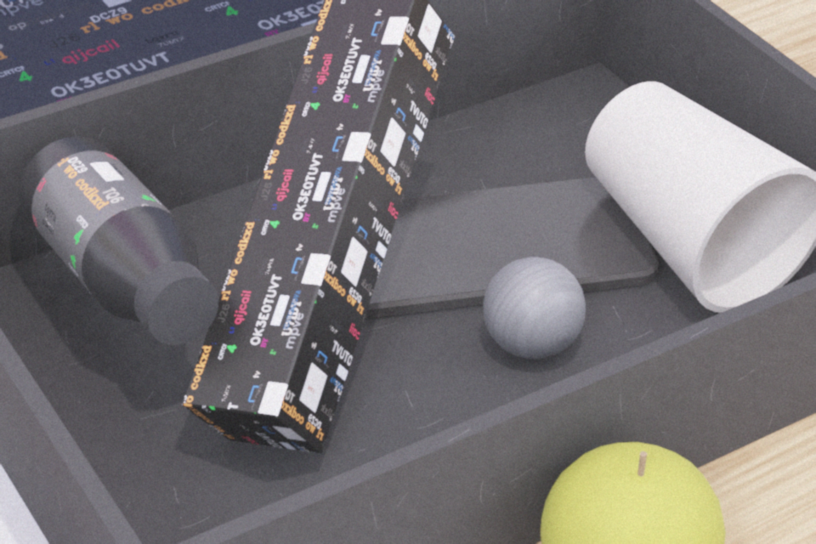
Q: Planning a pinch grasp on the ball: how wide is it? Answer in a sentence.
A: The ball has a width of 4.2 centimeters.
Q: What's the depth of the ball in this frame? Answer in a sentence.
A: Relative to the camera, the ball sits at a depth of 75.2 centimeters.
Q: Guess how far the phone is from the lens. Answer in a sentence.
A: The phone sits 83.4 centimeters from the camera.
